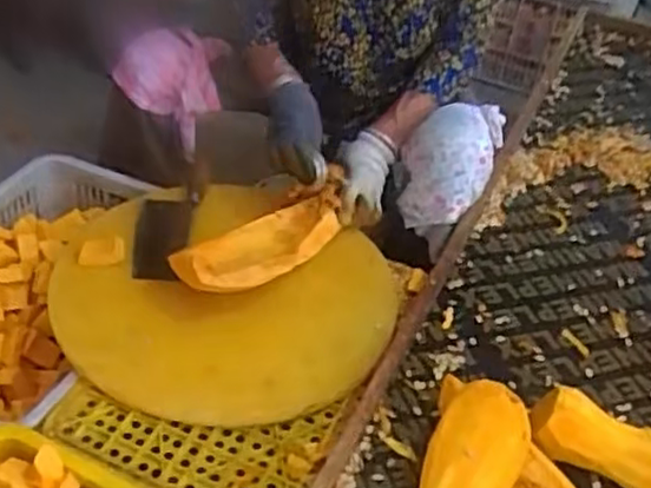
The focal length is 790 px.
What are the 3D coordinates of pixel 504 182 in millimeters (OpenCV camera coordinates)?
(285, -99, 1348)

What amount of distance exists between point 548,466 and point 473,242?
1.342ft

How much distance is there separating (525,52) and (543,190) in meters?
1.092

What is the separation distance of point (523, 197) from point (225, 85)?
1.683ft

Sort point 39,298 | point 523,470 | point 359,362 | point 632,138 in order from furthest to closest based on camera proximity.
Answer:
point 632,138
point 39,298
point 359,362
point 523,470

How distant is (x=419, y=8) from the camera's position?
1288 millimetres

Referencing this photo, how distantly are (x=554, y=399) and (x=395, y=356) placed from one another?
0.192 meters

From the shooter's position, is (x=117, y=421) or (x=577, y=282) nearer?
(x=117, y=421)

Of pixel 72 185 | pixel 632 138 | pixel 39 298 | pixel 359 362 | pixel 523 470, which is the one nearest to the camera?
pixel 523 470

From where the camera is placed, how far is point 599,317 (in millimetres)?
1125

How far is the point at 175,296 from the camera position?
1060 millimetres

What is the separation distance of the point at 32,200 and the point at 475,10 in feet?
2.520

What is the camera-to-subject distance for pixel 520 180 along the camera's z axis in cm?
136.5

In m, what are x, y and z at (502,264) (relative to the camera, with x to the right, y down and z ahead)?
(0.255, 0.032, 1.202)

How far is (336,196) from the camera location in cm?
117.0

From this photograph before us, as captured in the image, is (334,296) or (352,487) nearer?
(352,487)

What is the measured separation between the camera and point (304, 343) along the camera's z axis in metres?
1.014

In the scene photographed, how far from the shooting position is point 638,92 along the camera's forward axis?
5.574ft

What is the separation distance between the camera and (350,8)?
1.294 meters

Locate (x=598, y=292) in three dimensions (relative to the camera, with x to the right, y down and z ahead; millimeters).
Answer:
(378, 71, 1172)

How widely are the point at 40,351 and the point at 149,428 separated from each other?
28.8 cm

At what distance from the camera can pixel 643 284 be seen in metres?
1.202

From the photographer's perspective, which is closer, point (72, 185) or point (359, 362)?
point (359, 362)
